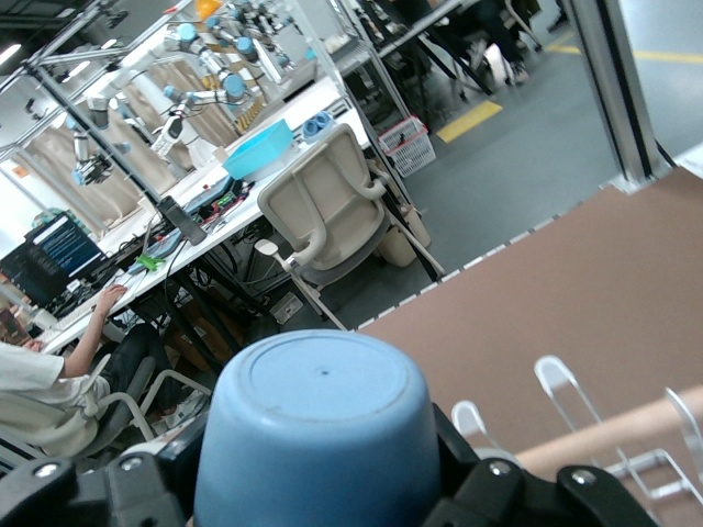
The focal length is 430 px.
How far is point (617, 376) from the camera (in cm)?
40.8
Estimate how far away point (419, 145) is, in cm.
300.2
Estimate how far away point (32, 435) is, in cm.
153.5
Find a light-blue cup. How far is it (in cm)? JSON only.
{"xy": [321, 434], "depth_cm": 9.3}
